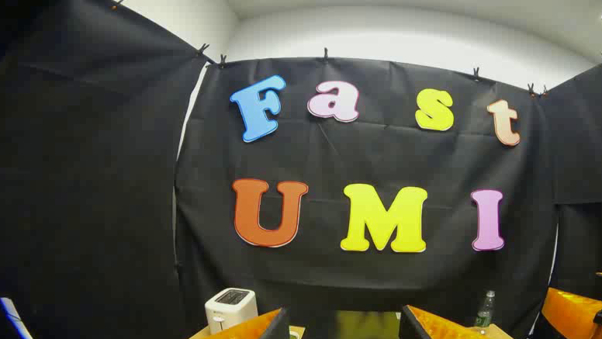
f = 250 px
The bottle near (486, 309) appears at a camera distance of forty-eight centimetres.
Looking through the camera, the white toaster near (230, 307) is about fifty-six centimetres away.
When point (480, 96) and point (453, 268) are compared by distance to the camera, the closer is point (453, 268).
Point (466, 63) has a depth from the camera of ninety-six centimetres.
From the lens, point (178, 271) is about eighty-five centimetres away.
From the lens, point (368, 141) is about ninety-three centimetres away.
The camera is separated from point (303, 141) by ninety-seven centimetres.
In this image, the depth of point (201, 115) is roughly one hundred two centimetres.
